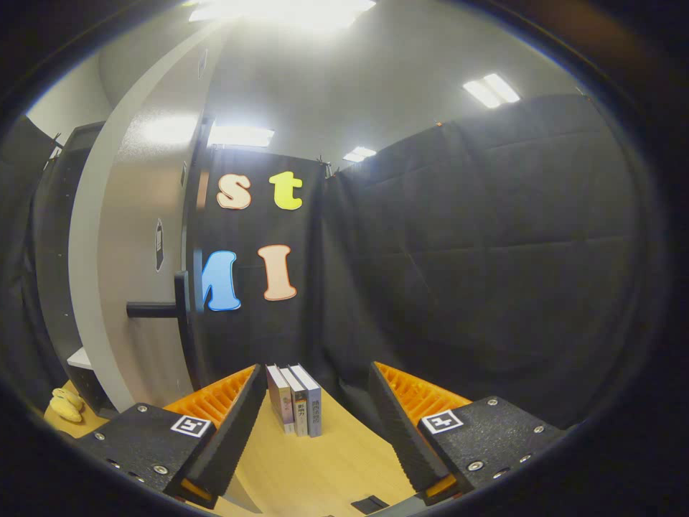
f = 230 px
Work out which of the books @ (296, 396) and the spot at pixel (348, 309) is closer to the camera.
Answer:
the books @ (296, 396)
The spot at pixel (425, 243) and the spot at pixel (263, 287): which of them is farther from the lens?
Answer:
the spot at pixel (263, 287)
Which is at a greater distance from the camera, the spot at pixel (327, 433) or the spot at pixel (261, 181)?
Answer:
the spot at pixel (261, 181)
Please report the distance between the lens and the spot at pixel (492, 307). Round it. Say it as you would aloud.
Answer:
sixty-three centimetres
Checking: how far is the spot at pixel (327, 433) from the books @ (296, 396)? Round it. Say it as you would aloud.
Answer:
twenty-one centimetres
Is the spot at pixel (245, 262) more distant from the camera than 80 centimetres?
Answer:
yes
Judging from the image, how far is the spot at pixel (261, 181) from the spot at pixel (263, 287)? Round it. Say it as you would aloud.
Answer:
seventy-one centimetres
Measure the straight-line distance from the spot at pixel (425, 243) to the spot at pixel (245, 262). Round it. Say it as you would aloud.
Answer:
eighty-seven centimetres
